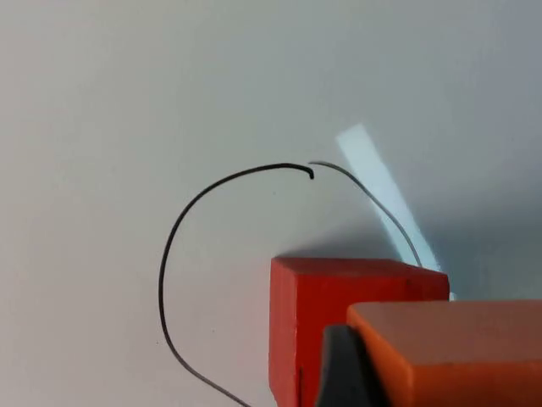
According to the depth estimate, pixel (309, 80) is twenty-two centimetres from the camera.
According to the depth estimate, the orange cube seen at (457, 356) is nine centimetres from the camera.
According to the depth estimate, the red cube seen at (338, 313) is sixteen centimetres from the camera.
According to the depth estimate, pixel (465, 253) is twenty-three centimetres from the camera.
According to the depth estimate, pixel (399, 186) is twenty-two centimetres from the camera.
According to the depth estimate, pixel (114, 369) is twenty centimetres from the camera.
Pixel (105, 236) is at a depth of twenty centimetres.
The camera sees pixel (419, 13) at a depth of twenty-three centimetres.
